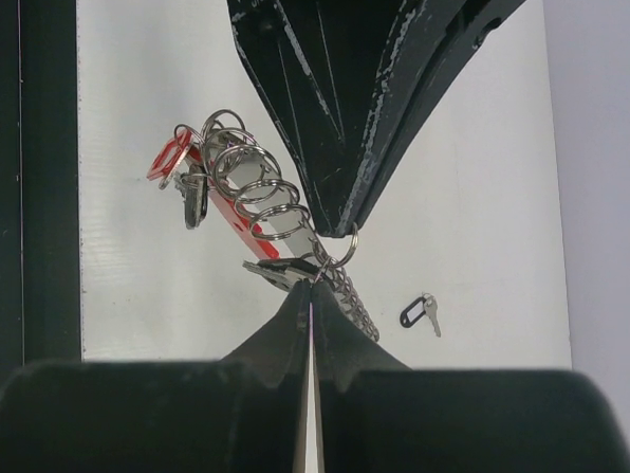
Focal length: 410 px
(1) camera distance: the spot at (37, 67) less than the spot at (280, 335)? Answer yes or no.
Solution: No
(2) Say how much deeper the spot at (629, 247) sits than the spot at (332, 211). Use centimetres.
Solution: 46.1 cm
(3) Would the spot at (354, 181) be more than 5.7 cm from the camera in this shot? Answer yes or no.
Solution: Yes
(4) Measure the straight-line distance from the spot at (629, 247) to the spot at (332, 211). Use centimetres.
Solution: 65.0 cm
